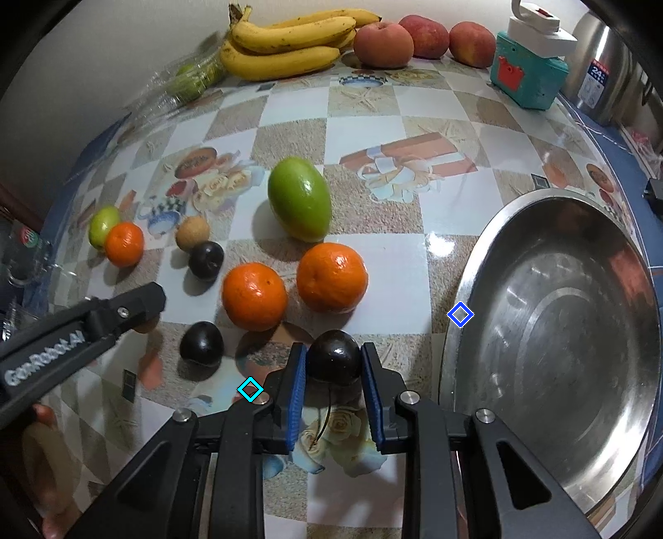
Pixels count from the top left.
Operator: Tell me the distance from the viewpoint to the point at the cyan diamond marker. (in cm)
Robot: 13.6 cm from the camera.
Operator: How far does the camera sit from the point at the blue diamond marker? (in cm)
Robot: Estimated at 10.2 cm.
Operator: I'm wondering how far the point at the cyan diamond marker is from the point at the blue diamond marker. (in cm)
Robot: Best guess: 12.0 cm.
